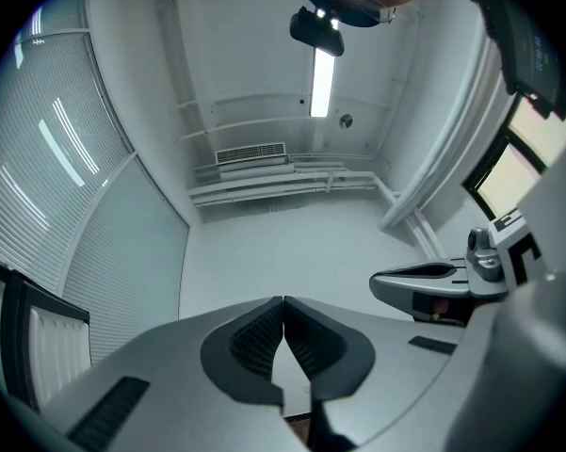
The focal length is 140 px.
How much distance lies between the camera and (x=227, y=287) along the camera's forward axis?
4.939 ft

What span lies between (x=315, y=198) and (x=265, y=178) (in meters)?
0.976

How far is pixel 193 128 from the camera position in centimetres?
162.0

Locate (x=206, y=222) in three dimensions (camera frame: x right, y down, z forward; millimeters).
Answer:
(-1168, -50, 2020)

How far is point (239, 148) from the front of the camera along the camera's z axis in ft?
5.148

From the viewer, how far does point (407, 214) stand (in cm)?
171.4

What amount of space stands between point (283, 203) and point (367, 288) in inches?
67.29

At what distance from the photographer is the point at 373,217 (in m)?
2.136

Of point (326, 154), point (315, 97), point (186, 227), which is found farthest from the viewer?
point (326, 154)

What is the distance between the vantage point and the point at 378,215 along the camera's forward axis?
85.72 inches

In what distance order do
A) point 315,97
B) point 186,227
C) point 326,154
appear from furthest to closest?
point 326,154 > point 186,227 > point 315,97

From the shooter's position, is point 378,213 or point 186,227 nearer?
point 186,227

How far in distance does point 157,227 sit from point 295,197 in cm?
194.3

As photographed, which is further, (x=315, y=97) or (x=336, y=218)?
(x=336, y=218)

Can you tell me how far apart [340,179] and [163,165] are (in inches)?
93.05

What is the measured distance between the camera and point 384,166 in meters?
2.076

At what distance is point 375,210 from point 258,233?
2011mm

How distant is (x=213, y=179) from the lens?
205.2 centimetres

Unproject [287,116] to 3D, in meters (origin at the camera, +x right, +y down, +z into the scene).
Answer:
(0.070, -1.561, 1.725)

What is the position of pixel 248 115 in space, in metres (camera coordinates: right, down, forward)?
(-0.474, -1.522, 1.630)

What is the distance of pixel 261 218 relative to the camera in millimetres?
2092

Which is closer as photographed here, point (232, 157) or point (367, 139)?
point (232, 157)

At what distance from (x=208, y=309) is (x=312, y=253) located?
1404 mm
